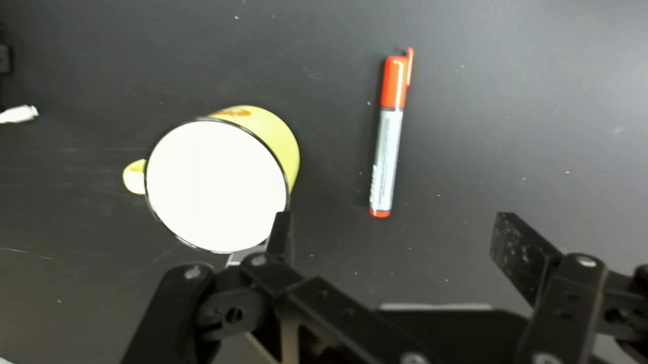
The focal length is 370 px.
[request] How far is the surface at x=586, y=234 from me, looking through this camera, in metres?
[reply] The surface at x=586, y=234 sits about 0.323 m away.
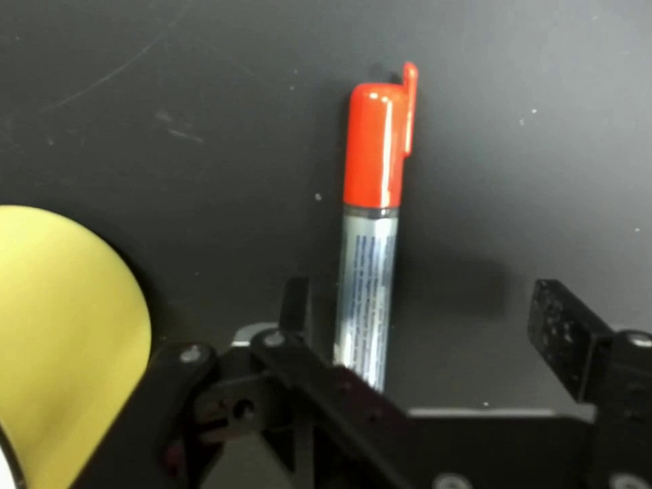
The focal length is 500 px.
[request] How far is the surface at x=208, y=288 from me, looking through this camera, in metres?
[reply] The surface at x=208, y=288 sits about 0.180 m away.
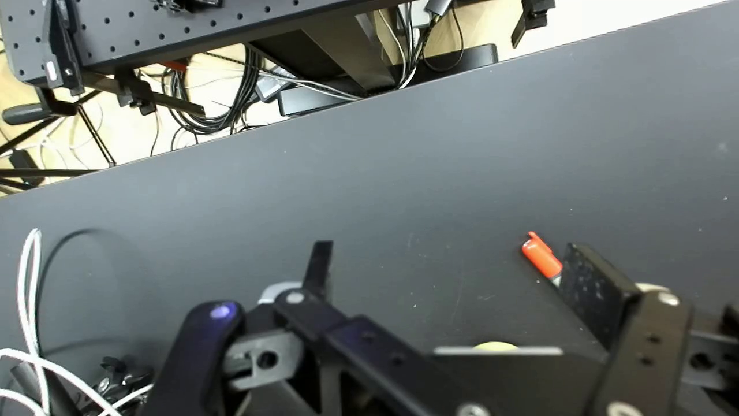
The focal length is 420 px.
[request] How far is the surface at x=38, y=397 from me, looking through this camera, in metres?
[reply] The surface at x=38, y=397 sits about 0.471 m away.
